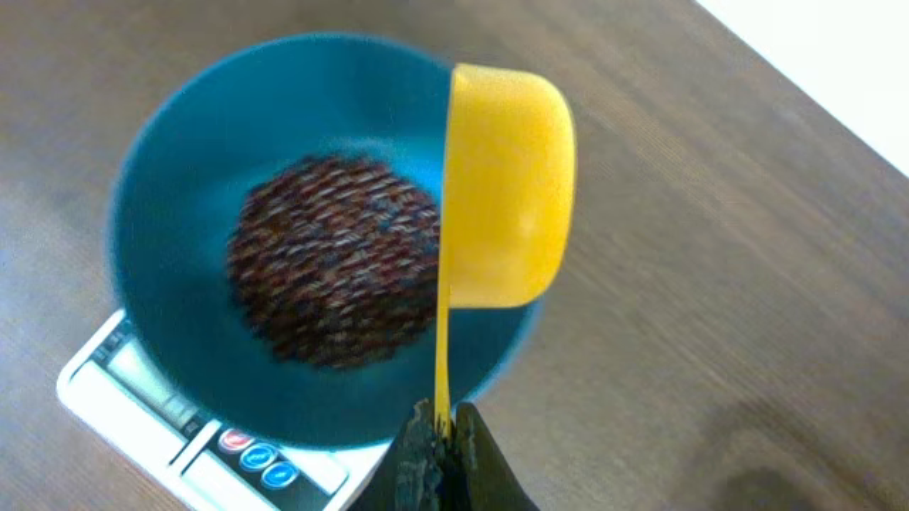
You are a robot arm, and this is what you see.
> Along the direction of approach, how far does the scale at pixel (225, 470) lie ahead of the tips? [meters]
0.093 meters
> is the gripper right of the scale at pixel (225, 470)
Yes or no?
yes
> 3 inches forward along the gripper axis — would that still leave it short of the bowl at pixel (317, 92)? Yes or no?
yes
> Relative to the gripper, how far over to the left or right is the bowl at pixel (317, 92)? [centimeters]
left: 6.4 centimeters
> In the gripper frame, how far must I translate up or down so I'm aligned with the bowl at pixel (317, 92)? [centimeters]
up: 5.0 centimeters
